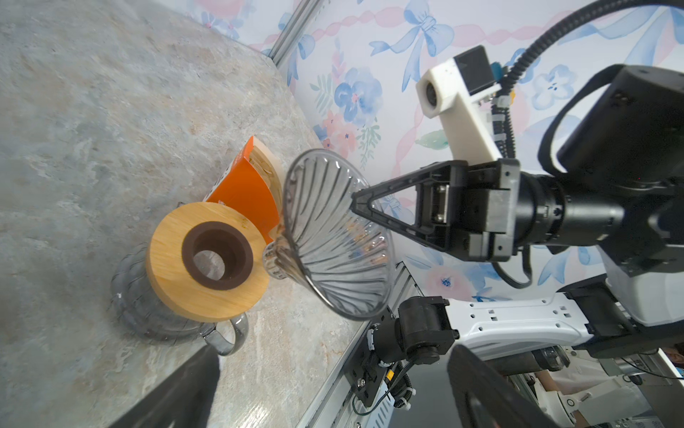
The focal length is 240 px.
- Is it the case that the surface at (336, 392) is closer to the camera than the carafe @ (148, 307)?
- no
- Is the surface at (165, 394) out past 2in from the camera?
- yes
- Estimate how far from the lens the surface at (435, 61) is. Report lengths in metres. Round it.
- Close to 0.58m.
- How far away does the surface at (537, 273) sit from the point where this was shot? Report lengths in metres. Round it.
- 0.57m or so.
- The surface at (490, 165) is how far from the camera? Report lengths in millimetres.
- 166mm.
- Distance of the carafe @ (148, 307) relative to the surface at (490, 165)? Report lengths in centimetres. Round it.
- My estimate is 29cm.
